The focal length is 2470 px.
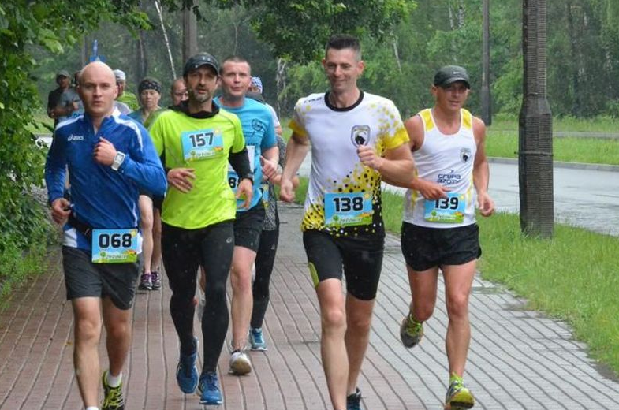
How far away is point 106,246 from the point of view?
466 inches

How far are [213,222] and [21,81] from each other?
6649mm

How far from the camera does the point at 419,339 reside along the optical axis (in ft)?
48.9

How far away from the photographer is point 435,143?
13.5 m

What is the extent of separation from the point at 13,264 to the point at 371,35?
18408mm

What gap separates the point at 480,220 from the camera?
1305 inches

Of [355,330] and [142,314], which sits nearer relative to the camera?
[355,330]

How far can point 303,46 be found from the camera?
38787mm

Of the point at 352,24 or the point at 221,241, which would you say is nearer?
the point at 221,241

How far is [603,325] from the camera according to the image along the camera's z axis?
1754cm

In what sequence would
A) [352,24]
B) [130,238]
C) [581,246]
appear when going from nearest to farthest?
1. [130,238]
2. [581,246]
3. [352,24]

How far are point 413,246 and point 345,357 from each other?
6.63ft

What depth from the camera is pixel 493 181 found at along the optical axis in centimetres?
5227

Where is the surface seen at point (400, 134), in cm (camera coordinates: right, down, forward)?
(44, -34, 1198)

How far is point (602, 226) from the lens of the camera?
109 ft

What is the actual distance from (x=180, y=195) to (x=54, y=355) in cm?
340

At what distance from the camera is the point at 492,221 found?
32.7 meters

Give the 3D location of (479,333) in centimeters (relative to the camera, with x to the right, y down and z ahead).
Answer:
(122, 93, 1781)

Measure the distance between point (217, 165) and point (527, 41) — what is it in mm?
14118

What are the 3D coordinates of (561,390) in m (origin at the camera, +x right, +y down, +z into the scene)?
(1.43, 1.06, 14.08)

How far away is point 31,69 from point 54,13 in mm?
624

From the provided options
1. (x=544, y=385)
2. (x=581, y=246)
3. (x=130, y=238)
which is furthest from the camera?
(x=581, y=246)

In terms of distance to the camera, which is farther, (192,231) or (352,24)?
(352,24)
